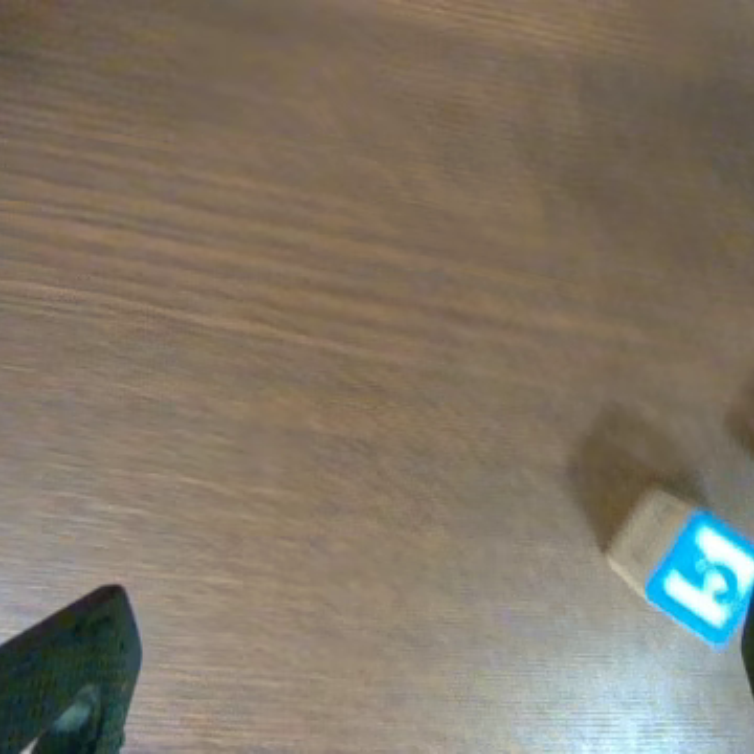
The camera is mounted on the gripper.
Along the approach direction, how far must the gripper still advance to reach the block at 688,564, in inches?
roughly 3.2 inches
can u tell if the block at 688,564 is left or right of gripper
right
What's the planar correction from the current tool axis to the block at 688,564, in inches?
2.8 inches right / 2.4 inches down
